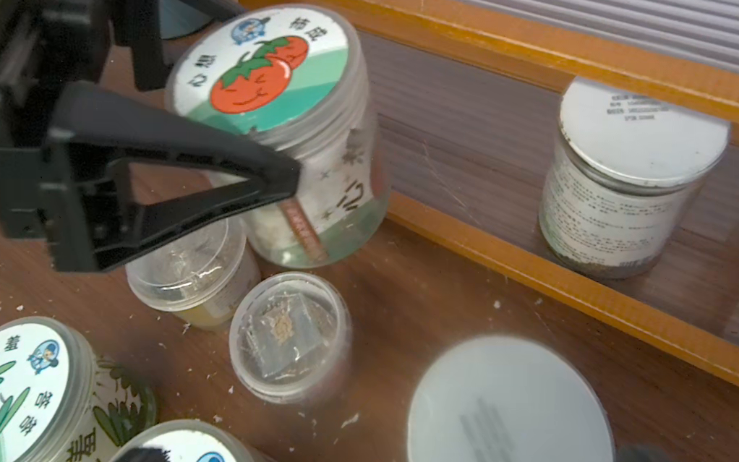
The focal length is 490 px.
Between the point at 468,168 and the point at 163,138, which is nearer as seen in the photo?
the point at 163,138

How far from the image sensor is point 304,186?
20.7 centimetres

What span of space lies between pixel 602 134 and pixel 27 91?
0.848ft

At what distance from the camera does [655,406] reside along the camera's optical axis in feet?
0.983

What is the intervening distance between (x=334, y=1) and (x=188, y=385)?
261 millimetres

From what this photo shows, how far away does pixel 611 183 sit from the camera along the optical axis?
248 millimetres

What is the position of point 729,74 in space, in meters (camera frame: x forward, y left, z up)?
(0.214, -0.162, 0.066)

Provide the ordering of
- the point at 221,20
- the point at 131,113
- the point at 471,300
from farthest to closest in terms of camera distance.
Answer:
1. the point at 471,300
2. the point at 221,20
3. the point at 131,113

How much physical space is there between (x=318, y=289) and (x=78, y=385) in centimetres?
13.8

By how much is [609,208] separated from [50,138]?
0.256 meters

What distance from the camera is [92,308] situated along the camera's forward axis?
393 mm

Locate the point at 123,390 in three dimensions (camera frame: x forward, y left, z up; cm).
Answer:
(30.8, 15.3, -9.2)

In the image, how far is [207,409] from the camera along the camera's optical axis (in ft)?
1.108

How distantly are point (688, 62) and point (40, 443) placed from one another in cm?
35.9

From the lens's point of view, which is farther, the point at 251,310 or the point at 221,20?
the point at 251,310

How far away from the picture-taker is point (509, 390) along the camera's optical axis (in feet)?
0.716

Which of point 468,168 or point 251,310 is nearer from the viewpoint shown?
point 251,310

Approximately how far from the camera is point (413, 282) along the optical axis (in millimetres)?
364

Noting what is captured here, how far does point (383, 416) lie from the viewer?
319 millimetres

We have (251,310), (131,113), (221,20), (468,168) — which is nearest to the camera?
(131,113)

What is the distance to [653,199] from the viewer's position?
0.813ft

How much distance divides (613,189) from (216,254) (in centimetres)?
24.0

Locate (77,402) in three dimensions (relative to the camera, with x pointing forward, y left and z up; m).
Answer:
(0.265, 0.156, -0.085)
